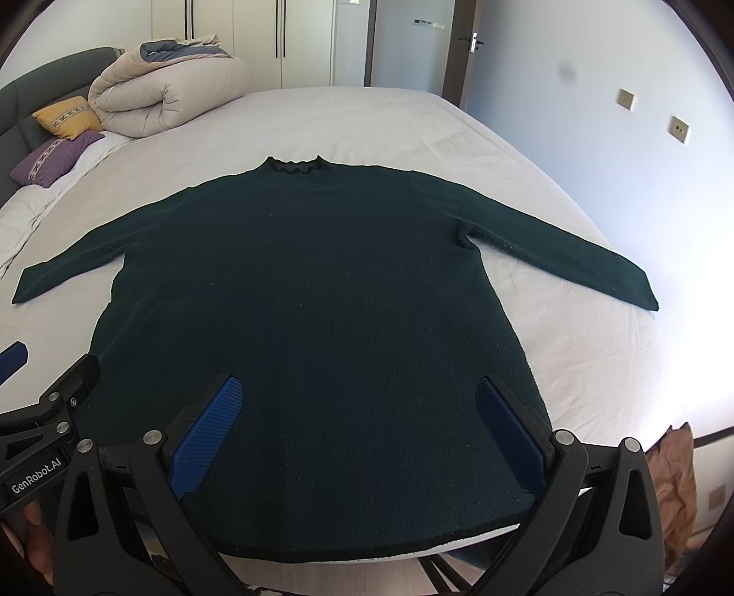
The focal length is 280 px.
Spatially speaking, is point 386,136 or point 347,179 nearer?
point 347,179

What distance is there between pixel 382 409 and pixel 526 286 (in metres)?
0.224

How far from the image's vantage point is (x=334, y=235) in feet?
1.081

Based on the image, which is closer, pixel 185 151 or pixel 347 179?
pixel 347 179

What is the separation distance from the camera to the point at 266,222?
345 mm

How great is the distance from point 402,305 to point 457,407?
110 millimetres

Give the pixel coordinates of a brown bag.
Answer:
(675,481)

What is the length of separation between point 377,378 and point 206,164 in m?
0.608

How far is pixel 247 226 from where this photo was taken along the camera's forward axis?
341mm

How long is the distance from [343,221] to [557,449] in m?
0.330

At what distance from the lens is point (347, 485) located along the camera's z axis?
0.552 feet

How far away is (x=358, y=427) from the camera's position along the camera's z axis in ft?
0.646

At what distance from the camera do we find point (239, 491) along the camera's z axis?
0.516 feet

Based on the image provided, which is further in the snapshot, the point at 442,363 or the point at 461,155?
the point at 461,155

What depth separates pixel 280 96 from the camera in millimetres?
1054

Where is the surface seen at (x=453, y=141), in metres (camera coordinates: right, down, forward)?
(0.218, -0.389, 0.588)

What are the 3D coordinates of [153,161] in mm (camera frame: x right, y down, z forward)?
(-639, -425, 602)

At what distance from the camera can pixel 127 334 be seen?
8.82 inches
